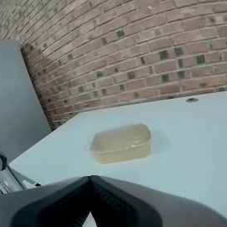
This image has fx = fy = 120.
**What's the distance to the spot at 114,104 from the camera position?**
804 mm

**What's the distance to the container seen at 121,143 from the camera position?**
395 mm

**Which is at less depth: the spot at 43,170 or the spot at 179,15?**
The spot at 43,170

